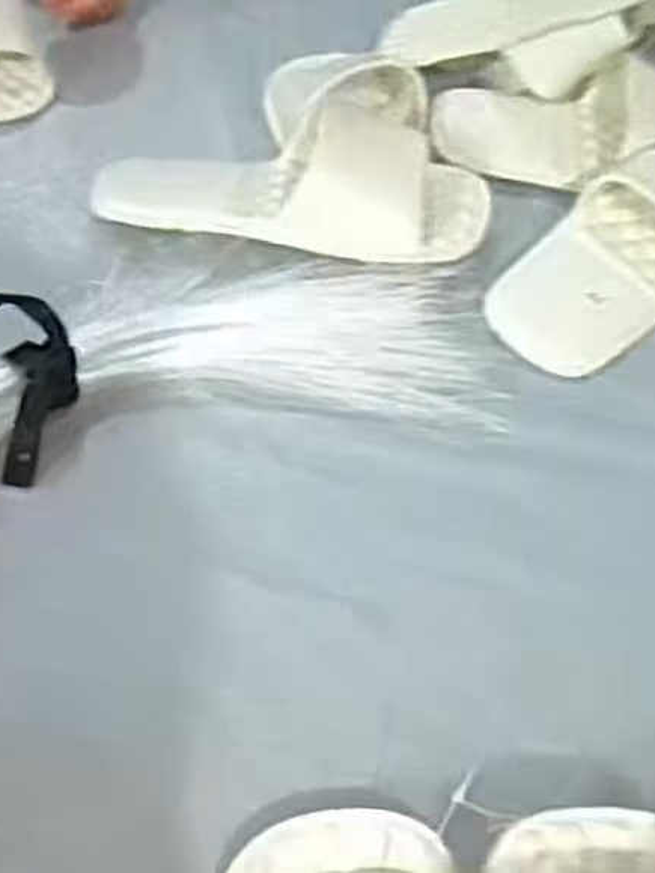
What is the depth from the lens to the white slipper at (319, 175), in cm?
64.5
